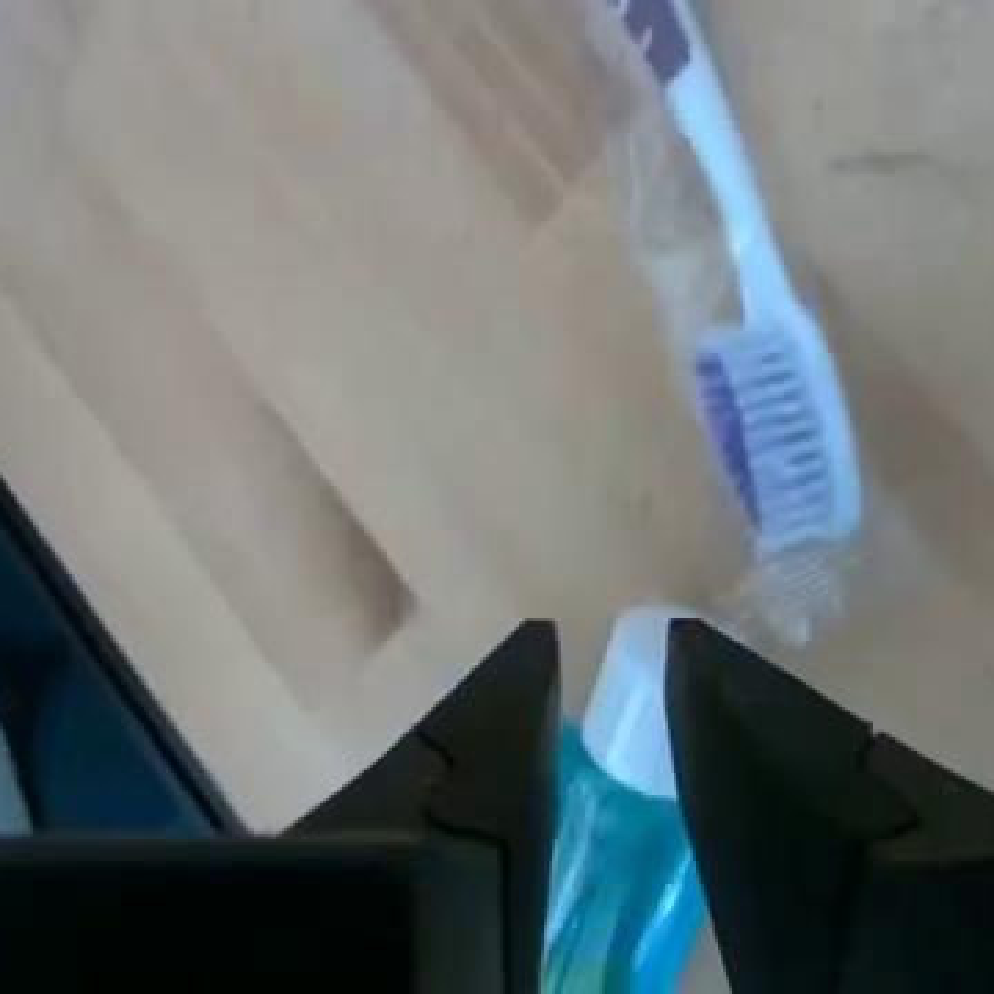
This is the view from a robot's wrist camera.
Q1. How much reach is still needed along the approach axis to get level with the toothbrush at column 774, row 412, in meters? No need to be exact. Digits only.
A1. 0.03

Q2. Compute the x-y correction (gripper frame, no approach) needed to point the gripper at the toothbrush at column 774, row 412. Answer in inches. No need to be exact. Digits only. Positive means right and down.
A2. 1, -1

